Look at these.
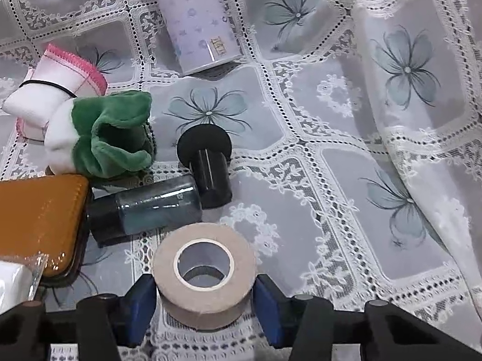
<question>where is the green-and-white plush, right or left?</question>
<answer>left</answer>
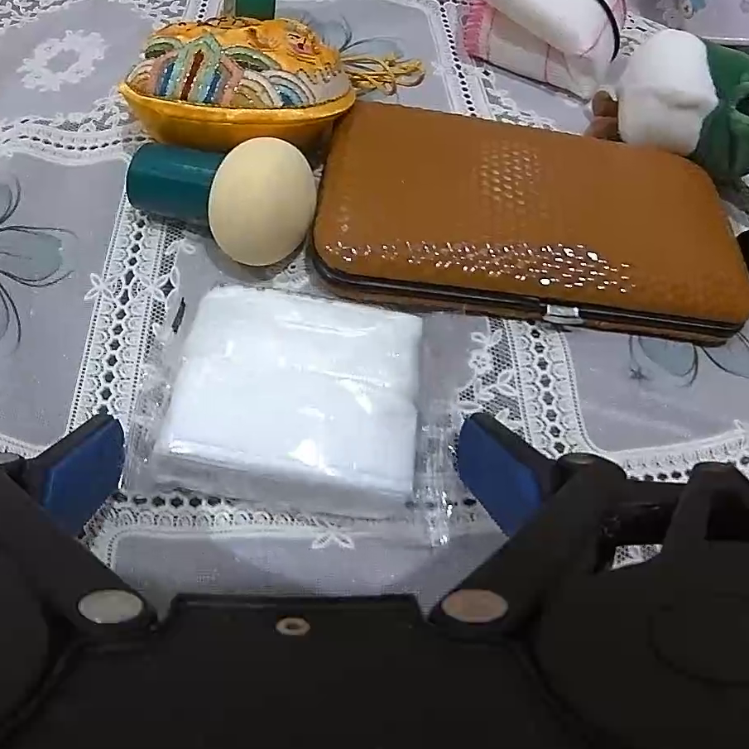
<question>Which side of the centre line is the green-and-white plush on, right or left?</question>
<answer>right</answer>
